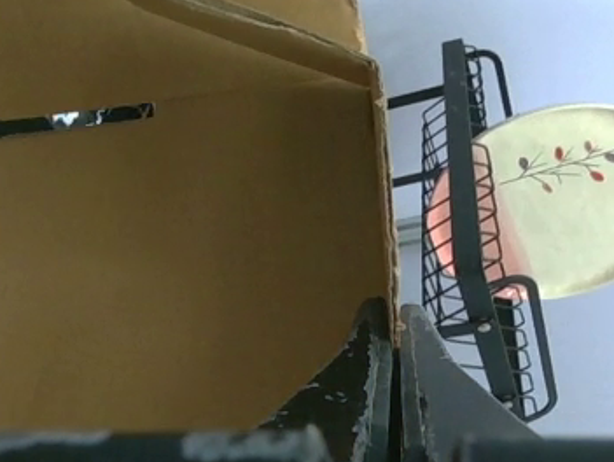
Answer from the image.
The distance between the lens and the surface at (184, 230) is 20.7 cm.
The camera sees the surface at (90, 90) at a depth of 20.8 cm.
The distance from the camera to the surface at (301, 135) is 18.5 cm.
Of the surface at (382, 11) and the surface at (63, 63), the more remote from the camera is the surface at (382, 11).
